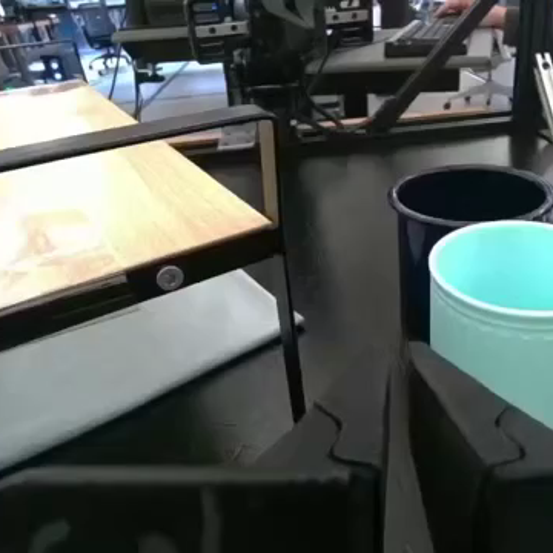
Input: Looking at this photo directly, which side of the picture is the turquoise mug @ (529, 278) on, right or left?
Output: Right.
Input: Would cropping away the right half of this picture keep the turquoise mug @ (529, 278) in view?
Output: No.
